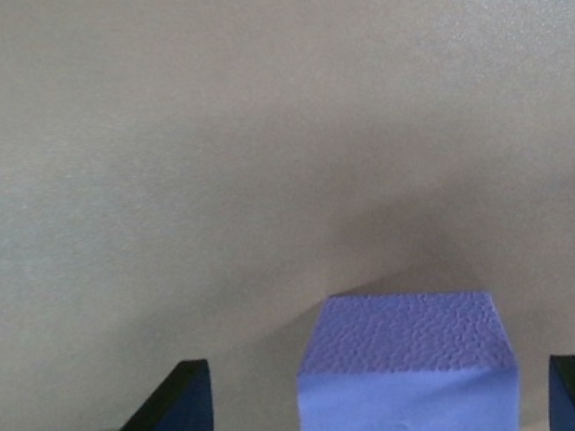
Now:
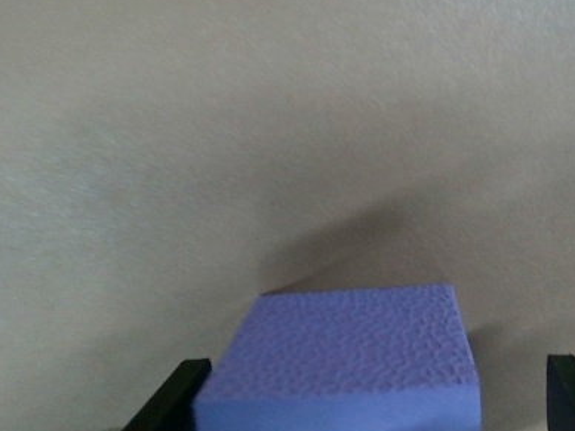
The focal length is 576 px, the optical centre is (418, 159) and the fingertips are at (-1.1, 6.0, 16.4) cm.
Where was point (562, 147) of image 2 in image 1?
out of view
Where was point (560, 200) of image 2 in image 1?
out of view
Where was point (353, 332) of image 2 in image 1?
[412, 327]
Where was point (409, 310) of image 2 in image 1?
[456, 311]
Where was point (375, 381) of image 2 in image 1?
[435, 363]
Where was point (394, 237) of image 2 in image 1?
[441, 251]
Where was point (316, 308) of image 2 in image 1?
[377, 308]
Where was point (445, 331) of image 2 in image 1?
[487, 327]
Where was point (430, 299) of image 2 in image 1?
[472, 303]
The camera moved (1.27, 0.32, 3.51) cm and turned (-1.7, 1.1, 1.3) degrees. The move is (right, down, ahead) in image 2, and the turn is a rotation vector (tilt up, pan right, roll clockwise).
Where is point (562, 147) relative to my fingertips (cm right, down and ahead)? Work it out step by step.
Match in image 1: out of view, so can't triangulate
Depth by eye ≈ 17.5 cm
Right of the camera = (x − centre x) × depth / focal length = (562 − 418) × 17.5 / 576 = 4.4 cm
Down from the camera = (y − centre y) × depth / focal length = (147 − 159) × 17.5 / 576 = -0.4 cm
Offset = (right, down, depth) − fingertips = (4.4, -0.4, 17.5) − (-1.1, 6.0, 16.4) = (5.5, -6.4, 1.1) cm
Between the fingers? no
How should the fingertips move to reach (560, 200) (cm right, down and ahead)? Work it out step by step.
Match in image 1: out of view, so can't triangulate
Depth by eye ≈ 17.7 cm
Right of the camera = (x − centre x) × depth / focal length = (560 − 418) × 17.7 / 576 = 4.4 cm
Down from the camera = (y − centre y) × depth / focal length = (200 − 159) × 17.7 / 576 = 1.3 cm
Offset = (right, down, depth) − fingertips = (4.4, 1.3, 17.7) − (-1.1, 6.0, 16.4) = (5.5, -4.7, 1.3) cm
Between the fingers? no
